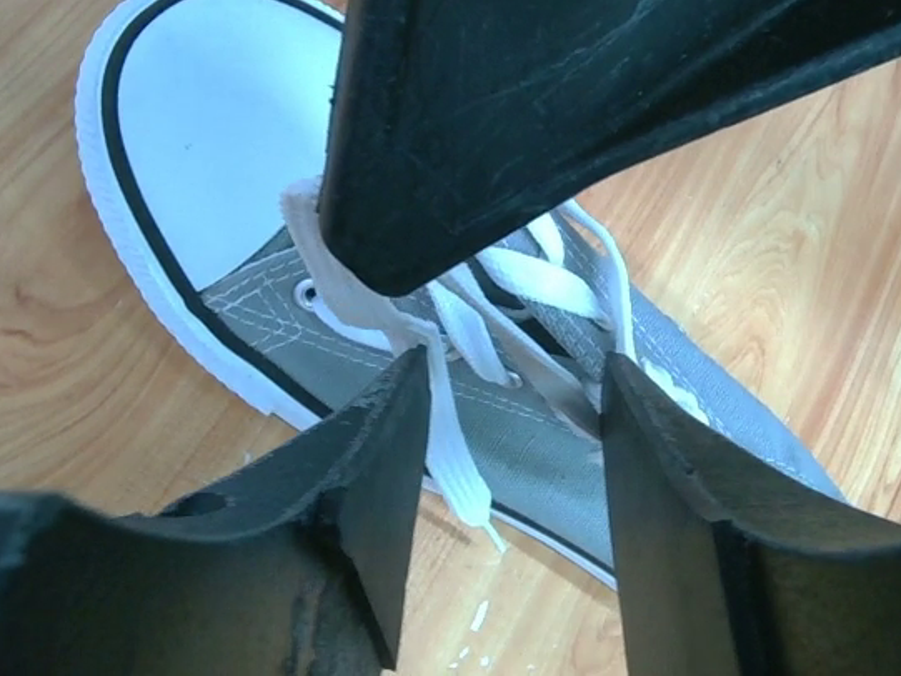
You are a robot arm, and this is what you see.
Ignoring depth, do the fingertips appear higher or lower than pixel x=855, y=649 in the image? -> The fingertips are higher in the image.
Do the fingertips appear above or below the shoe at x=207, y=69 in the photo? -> In the photo, the fingertips are below the shoe at x=207, y=69.
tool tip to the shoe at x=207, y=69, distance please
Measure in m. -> Something like 0.092 meters.
